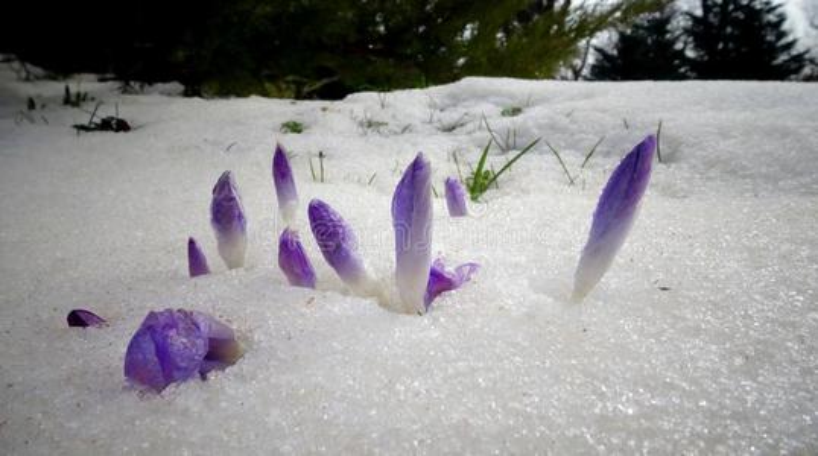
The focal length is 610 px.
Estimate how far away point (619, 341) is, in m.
0.137
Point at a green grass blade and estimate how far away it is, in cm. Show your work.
Location: (513, 161)
Opposite edges: (487, 184), (538, 139)
Span in the image = √((538 - 487)² + (184 - 139)²) = 68 px
Physical span ≈ 3.3 cm
Depth = focal length × physical span / span in the image = 610 × 3.3 / 68 = 29.6 cm
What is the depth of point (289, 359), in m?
0.137
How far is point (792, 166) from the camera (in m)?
0.238
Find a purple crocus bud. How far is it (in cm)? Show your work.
Location: (613, 216)
Opposite edges: (577, 301), (649, 136)
Span in the image = √((649 - 577)² + (301 - 136)²) = 180 px
Physical span ≈ 4.4 cm
Depth = focal length × physical span / span in the image = 610 × 4.4 / 180 = 14.9 cm
